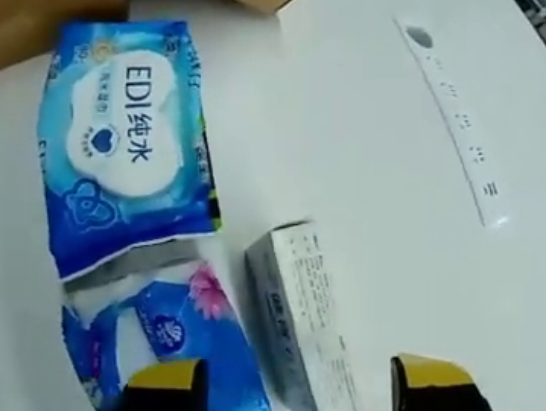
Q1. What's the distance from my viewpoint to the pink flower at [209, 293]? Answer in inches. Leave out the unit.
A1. 6.5

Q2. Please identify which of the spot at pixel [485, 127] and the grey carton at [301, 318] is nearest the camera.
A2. grey carton at [301, 318]

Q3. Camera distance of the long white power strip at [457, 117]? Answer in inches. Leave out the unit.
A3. 12.3

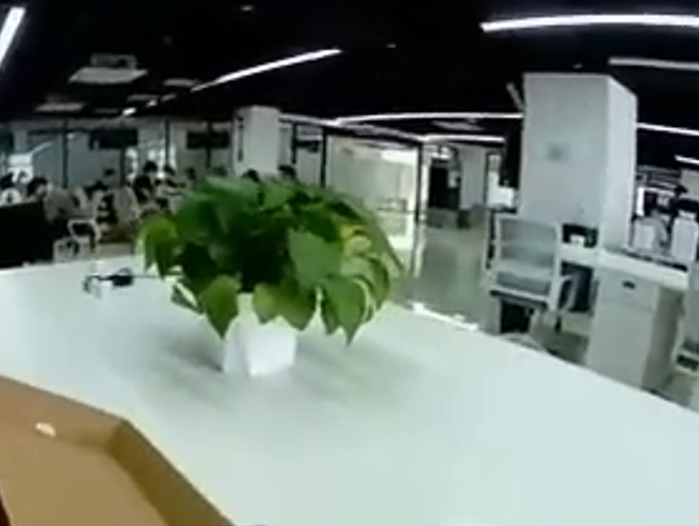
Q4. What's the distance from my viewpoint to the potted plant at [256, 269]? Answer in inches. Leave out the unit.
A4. 26.1

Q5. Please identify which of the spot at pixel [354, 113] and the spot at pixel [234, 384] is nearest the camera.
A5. spot at pixel [234, 384]

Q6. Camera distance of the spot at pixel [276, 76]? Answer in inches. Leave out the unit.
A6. 229.9

